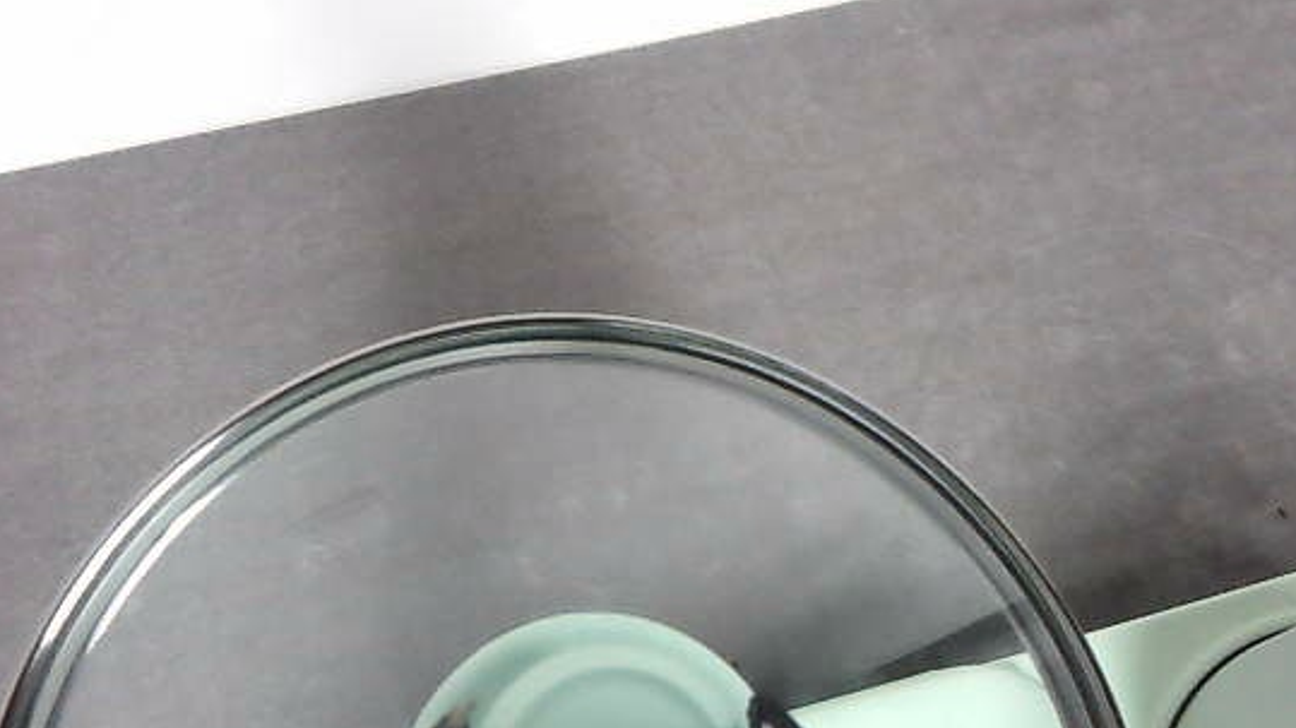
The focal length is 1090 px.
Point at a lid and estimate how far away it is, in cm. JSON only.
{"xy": [857, 613], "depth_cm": 37.1}
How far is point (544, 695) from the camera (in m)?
0.110
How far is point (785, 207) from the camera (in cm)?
47.4
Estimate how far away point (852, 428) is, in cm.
16.8
